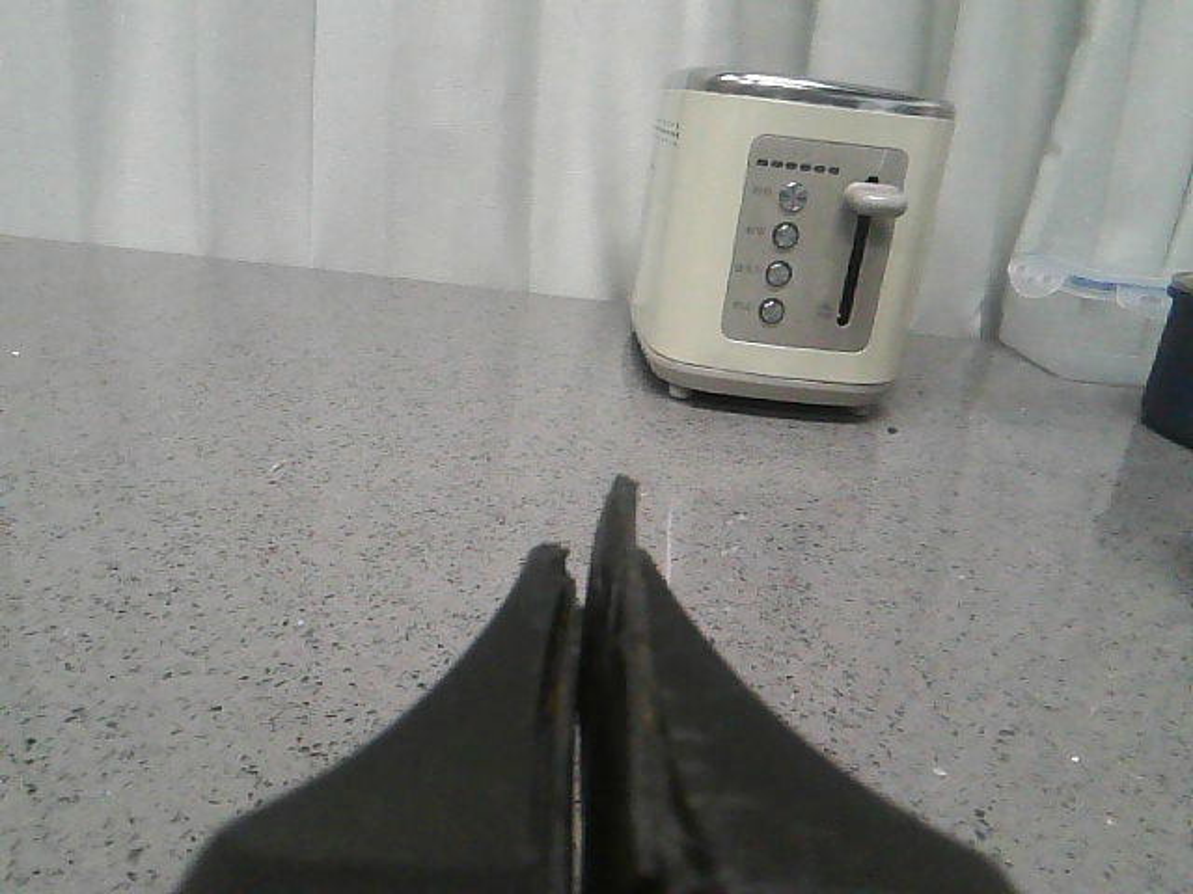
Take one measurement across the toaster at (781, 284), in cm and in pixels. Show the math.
Actual size ~ 16.7 cm
Edge pixels: (765, 397), (810, 80)
Size in pixels = sqrt((810 - 765)**2 + (397 - 80)**2) = 320 px
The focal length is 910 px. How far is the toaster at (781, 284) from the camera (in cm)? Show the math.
Distance = focal length * actual size / size in pixels = 910 * 16.7 / 320 = 47.5 cm
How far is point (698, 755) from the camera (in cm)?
7.2
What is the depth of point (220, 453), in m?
0.397
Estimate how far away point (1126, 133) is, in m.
0.745
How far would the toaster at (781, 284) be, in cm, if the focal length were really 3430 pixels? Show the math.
Distance = focal length * actual size / size in pixels = 3430 * 16.7 / 320 = 179.0 cm
